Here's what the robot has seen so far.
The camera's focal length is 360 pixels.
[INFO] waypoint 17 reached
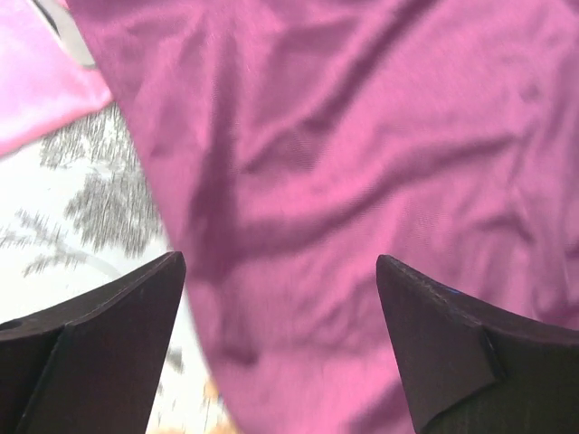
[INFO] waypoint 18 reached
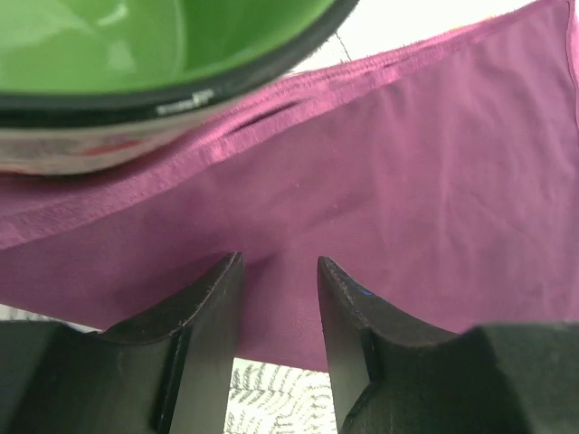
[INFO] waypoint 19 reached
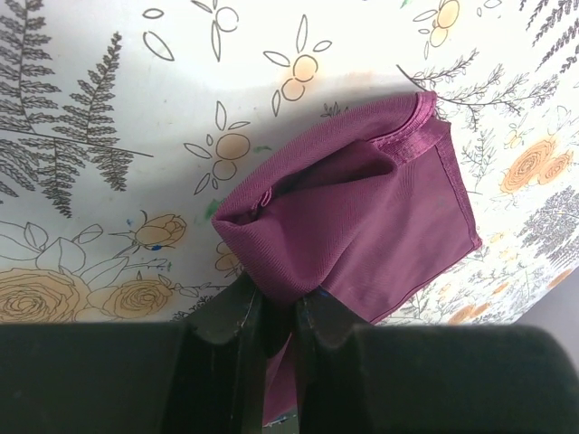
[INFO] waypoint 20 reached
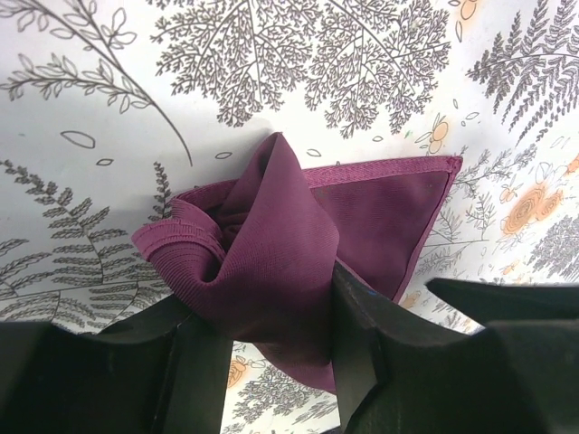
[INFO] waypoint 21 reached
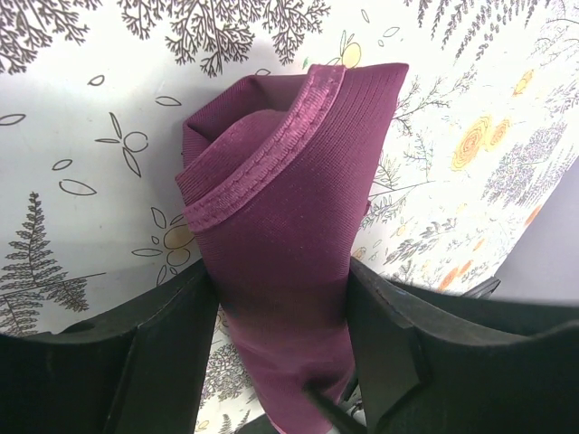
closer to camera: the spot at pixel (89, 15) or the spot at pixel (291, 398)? The spot at pixel (89, 15)
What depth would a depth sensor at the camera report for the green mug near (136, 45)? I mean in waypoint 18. Around 5.1 in
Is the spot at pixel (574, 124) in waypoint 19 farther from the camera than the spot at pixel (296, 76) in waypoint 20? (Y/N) Y
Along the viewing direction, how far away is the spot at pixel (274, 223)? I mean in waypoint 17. Around 8.5 in
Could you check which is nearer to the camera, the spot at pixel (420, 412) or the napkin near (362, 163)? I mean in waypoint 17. The spot at pixel (420, 412)
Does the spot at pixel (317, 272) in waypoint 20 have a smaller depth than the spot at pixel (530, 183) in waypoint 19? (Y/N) Y
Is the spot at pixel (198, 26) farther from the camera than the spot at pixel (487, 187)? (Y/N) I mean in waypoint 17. N
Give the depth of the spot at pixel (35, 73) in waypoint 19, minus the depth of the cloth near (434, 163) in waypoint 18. -5.2 in
